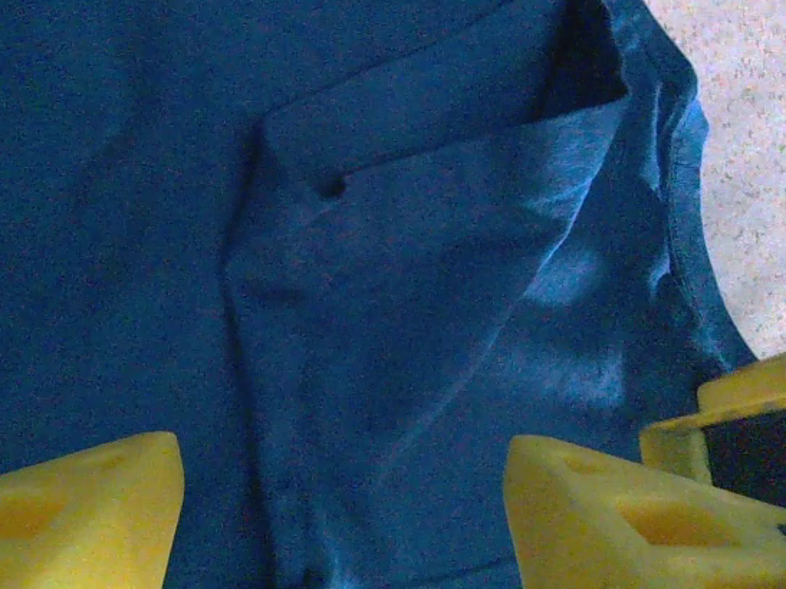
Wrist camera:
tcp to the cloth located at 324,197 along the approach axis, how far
Approximately 3.5 in.
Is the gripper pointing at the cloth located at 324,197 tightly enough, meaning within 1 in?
Yes.
